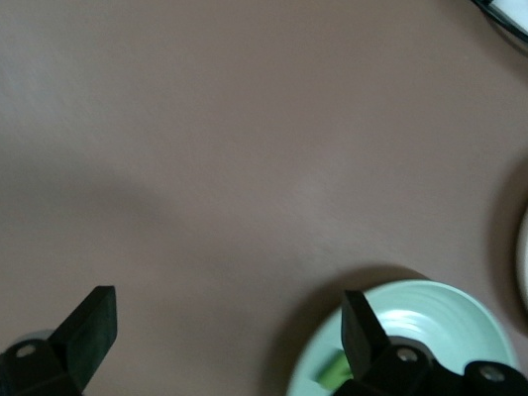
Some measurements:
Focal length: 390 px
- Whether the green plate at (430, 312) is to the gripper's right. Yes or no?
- Yes
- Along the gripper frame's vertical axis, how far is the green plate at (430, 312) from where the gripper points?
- Down: 7.3 centimeters
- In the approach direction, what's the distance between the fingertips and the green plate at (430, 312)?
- ~14.2 centimeters
